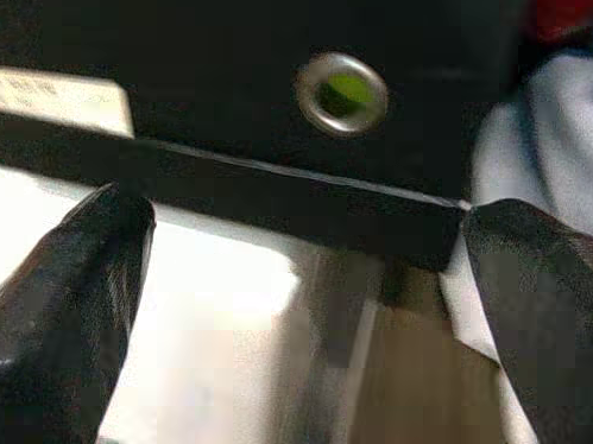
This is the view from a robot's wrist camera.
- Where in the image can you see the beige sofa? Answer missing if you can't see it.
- missing
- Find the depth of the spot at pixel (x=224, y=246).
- 191 millimetres
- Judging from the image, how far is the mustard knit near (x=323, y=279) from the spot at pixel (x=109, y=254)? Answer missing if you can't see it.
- missing
